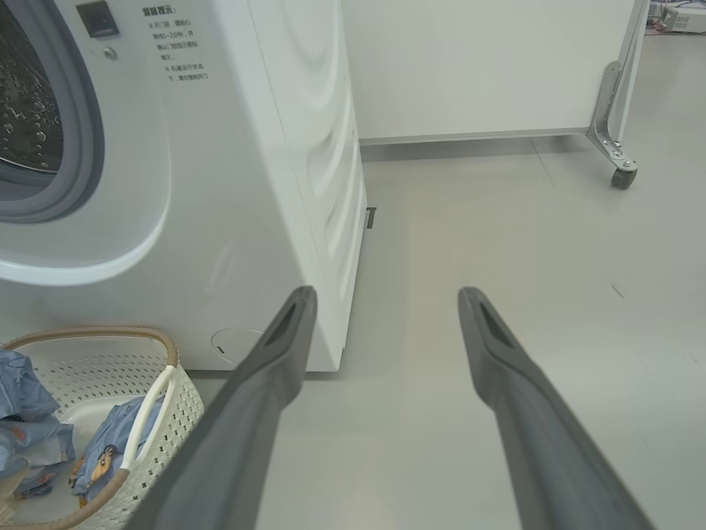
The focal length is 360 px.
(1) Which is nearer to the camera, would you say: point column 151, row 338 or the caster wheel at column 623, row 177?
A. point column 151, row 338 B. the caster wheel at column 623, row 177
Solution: A. point column 151, row 338
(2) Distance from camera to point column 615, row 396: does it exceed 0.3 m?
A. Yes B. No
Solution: A. Yes
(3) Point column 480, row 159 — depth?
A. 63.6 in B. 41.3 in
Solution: B. 41.3 in
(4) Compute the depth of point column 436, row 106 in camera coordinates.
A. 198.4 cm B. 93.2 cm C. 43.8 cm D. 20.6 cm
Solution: B. 93.2 cm
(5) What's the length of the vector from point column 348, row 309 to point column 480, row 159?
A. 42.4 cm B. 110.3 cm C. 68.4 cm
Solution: C. 68.4 cm
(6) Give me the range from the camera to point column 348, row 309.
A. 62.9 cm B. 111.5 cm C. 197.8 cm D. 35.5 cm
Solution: A. 62.9 cm
